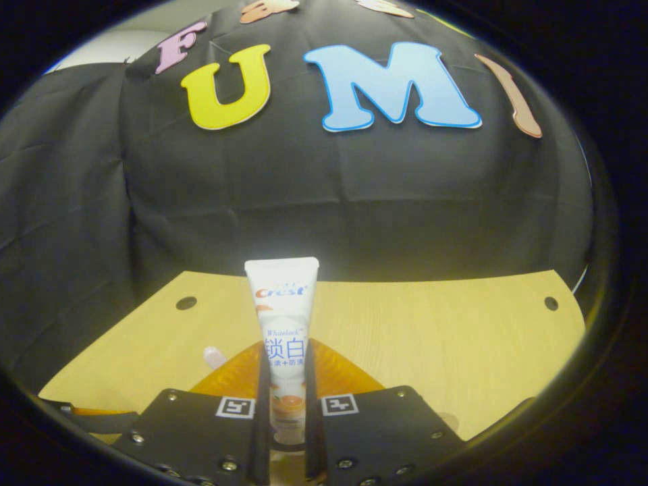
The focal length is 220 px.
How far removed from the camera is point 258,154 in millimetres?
470

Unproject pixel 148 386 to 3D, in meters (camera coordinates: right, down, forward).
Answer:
(-0.238, 0.239, 0.162)

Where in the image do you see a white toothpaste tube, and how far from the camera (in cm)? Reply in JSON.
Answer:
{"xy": [283, 331], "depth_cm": 10.9}

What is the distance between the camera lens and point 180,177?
1.686 feet

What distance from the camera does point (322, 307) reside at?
0.386 m

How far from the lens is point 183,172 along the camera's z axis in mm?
507

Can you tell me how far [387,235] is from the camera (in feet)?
1.505

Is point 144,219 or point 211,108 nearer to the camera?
point 211,108

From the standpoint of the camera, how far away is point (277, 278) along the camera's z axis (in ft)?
0.356

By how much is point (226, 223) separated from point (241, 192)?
107 mm

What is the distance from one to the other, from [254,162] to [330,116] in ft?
0.735

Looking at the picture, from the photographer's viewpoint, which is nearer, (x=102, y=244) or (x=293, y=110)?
(x=293, y=110)

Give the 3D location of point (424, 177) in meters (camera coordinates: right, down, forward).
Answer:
(0.211, -0.149, 0.394)

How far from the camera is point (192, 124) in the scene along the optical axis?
455 mm

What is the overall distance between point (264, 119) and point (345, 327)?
1.764 ft

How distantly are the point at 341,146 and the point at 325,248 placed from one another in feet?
0.871

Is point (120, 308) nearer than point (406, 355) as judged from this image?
No

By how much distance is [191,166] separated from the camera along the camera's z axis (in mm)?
500
